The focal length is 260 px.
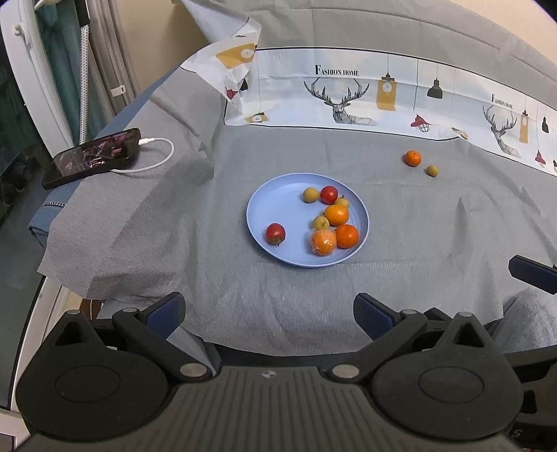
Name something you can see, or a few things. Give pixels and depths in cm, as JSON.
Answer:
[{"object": "plate", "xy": [279, 208], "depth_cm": 44.3}, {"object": "small yellow fruit", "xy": [432, 170], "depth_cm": 49.6}]

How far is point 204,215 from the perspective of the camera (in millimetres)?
442

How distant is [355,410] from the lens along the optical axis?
1.77 inches

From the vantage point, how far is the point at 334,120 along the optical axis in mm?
645

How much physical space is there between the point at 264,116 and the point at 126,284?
0.56 metres

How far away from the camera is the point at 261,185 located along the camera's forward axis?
0.45m

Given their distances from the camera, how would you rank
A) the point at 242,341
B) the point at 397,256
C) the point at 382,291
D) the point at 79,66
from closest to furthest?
1. the point at 242,341
2. the point at 382,291
3. the point at 397,256
4. the point at 79,66

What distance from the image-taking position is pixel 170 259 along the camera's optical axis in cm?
31.0

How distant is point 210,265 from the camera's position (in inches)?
15.12

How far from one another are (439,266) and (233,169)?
1.430 ft

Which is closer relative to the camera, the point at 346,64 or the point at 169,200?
the point at 169,200

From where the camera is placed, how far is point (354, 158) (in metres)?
0.54

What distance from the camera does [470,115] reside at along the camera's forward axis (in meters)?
0.61

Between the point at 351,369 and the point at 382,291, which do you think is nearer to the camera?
the point at 351,369

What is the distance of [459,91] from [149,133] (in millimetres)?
865

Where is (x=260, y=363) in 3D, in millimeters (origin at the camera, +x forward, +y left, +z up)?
(323, 15, -178)

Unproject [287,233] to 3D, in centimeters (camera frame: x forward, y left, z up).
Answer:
(41.2, -2.4, -0.1)

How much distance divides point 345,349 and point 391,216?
0.25m
